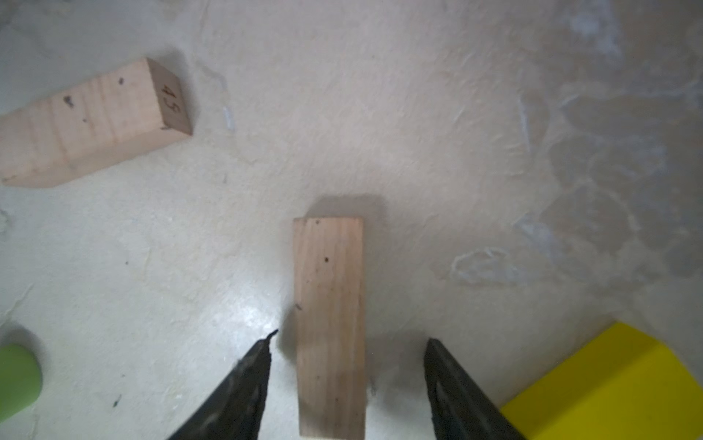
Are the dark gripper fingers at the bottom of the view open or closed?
Open, with a gap between them
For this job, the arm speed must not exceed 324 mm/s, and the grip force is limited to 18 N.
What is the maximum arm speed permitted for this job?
The maximum permitted arm speed is 324 mm/s.
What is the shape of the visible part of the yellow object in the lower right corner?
The visible part of the yellow object is box-like, with straight edges and an angular corner.
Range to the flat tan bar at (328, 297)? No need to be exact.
Its depth is about 3 inches.
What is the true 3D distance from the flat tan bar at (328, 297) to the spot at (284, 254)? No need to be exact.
That's roughly 1 inch.
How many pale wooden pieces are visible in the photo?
Two pale wooden pieces are visible.
